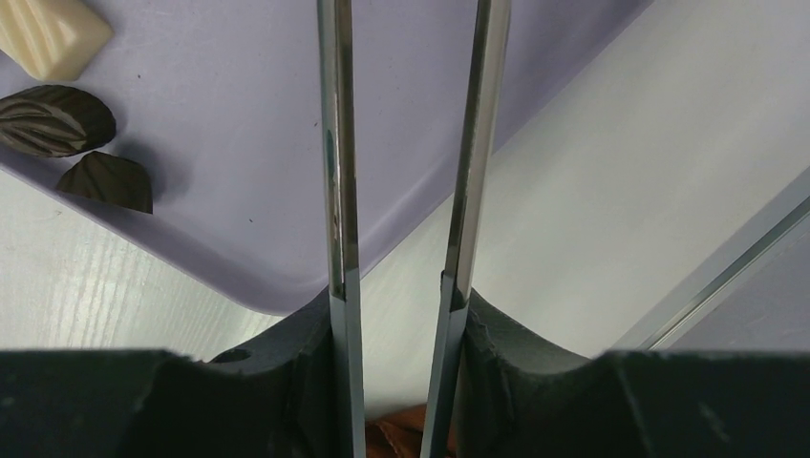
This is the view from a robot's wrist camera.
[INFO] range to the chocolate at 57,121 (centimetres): 14
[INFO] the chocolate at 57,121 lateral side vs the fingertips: left
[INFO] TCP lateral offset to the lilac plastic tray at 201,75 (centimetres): 7 to the left
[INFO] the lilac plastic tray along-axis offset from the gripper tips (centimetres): 5
